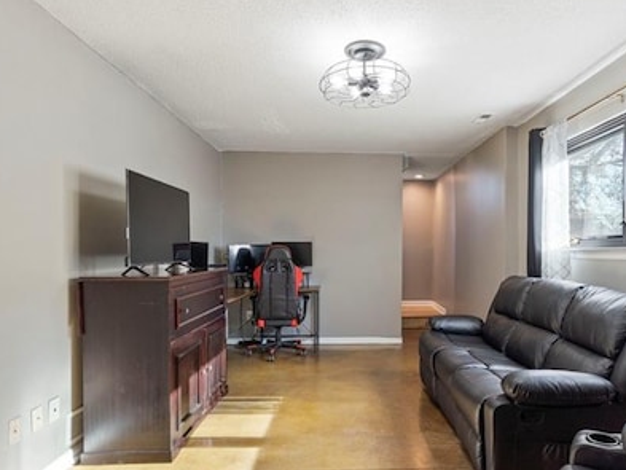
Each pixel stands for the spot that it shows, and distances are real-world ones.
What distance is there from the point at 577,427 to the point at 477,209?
3860mm

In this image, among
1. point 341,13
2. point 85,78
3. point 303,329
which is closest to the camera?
point 341,13

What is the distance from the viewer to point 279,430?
3.06 metres

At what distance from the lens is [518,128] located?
14.7 ft

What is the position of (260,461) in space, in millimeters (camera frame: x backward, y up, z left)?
(-2626, -1309, 290)

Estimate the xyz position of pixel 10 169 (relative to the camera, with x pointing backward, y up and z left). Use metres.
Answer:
(-2.29, 0.30, 1.37)

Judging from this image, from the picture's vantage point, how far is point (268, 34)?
2.69 meters

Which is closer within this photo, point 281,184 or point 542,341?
point 542,341

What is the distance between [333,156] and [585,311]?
3.94 metres

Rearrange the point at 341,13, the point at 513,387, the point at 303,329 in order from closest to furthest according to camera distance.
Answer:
1. the point at 513,387
2. the point at 341,13
3. the point at 303,329

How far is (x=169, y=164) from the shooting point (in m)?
4.27

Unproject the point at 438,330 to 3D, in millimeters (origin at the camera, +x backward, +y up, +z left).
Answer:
(-3814, -837, -1111)

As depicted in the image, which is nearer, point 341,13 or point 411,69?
point 341,13

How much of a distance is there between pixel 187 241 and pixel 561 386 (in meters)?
2.93

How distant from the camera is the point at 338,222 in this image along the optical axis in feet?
19.2

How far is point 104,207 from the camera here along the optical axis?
10.1ft

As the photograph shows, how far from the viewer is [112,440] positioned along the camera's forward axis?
8.89ft

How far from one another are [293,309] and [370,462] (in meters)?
2.56

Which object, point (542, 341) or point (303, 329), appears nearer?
point (542, 341)

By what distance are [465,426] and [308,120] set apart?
124 inches

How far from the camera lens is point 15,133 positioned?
232 cm

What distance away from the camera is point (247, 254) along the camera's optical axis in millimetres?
5748

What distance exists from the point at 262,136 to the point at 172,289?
2807mm
